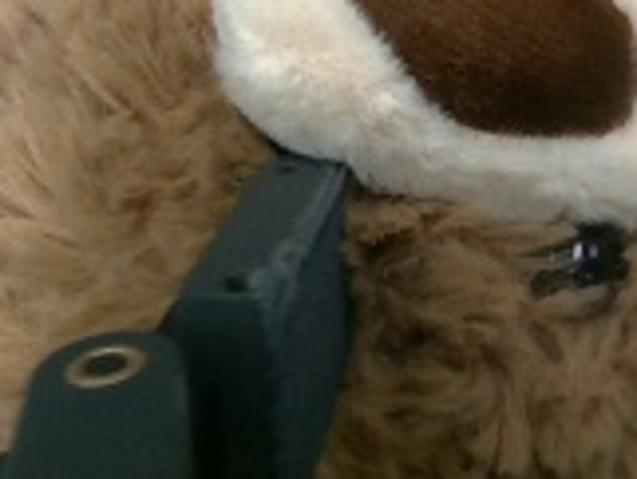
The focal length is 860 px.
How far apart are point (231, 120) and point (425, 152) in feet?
0.085

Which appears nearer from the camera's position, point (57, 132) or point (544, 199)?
point (544, 199)

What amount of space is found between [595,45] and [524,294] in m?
0.029

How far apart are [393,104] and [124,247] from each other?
38 mm

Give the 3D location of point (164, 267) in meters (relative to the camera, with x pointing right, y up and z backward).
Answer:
(-0.018, -0.003, -0.108)

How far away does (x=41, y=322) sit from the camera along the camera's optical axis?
0.378 ft

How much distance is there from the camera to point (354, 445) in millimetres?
98

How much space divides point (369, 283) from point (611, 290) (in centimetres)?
2.7

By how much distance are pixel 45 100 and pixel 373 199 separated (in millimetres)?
46

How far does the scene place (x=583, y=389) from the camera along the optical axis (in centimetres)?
9.5

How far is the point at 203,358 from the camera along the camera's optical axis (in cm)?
7.3

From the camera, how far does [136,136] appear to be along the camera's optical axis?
0.110 m

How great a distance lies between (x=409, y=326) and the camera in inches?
3.81

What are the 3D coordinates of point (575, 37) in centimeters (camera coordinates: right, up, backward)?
(2.8, 2.2, -8.9)

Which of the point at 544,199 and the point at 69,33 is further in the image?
the point at 69,33

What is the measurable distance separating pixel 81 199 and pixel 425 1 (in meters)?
0.049

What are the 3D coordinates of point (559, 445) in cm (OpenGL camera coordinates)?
(2.7, -2.3, -9.6)

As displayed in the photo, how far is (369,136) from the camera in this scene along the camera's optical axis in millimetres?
95

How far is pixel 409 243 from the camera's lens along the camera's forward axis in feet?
0.315

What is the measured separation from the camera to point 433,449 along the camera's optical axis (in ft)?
0.321
